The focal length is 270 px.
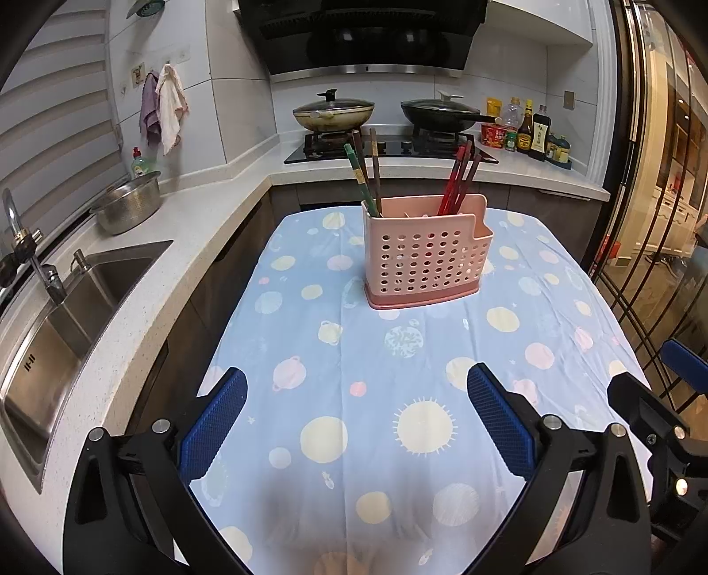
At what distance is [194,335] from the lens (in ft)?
1.440

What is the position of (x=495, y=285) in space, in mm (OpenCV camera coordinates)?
(241, -2, 421)

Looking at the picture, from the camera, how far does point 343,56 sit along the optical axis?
867mm

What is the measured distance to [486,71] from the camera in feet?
2.991

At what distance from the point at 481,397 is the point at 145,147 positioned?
1.099 m

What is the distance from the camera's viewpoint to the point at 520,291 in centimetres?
40.6

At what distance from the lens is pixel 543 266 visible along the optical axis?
0.456 m

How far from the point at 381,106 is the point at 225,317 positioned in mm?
1157

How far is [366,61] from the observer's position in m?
0.894

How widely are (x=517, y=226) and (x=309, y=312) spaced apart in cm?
52.1

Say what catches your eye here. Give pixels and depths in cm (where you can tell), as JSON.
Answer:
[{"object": "pink perforated utensil holder", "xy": [425, 261], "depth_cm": 32.9}, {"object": "steel bowl", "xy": [128, 207], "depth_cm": 56.2}, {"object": "sink", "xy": [66, 309]}, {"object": "blue cloth", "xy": [398, 376], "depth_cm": 31.1}, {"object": "glass door", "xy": [654, 199]}]

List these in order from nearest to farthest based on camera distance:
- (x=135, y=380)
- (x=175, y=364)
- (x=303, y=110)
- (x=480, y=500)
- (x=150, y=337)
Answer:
(x=480, y=500) < (x=135, y=380) < (x=150, y=337) < (x=175, y=364) < (x=303, y=110)

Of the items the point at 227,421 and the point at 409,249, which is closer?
the point at 227,421

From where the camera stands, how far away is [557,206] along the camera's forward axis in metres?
0.785

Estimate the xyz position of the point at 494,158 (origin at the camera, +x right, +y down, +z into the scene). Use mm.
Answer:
(510, -472, 822)

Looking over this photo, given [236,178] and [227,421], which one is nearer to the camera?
[227,421]

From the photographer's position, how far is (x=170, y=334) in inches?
14.29

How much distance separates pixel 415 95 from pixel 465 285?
114.1 centimetres
